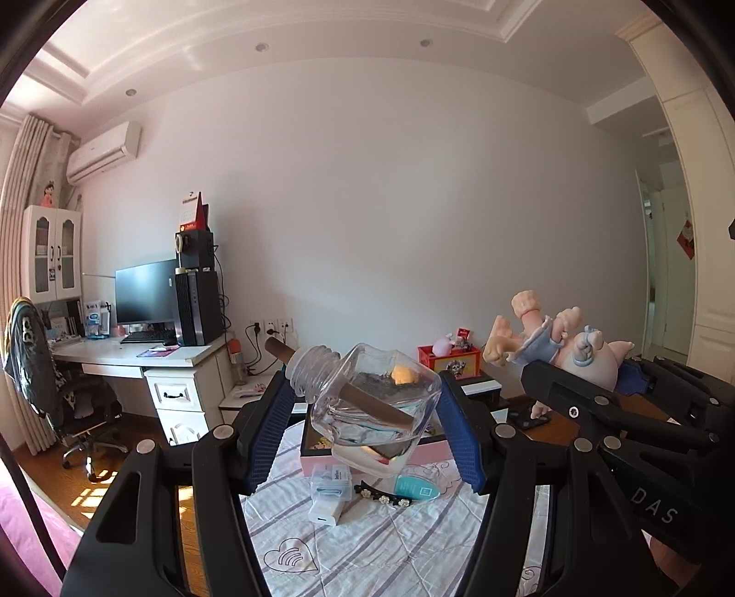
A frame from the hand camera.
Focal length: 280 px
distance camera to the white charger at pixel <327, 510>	31.1 cm.
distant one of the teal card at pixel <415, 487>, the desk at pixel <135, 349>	The desk.
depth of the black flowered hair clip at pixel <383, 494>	35.3 cm.
